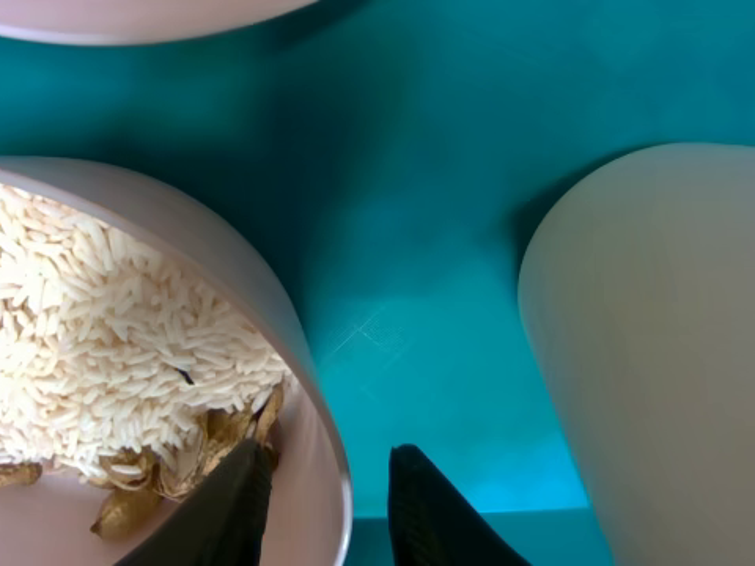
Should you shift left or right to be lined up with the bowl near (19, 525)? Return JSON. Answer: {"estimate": "left"}
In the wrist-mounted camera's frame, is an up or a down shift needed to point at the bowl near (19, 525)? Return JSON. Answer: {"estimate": "down"}
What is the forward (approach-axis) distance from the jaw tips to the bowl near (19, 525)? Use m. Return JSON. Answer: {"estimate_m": 0.019}
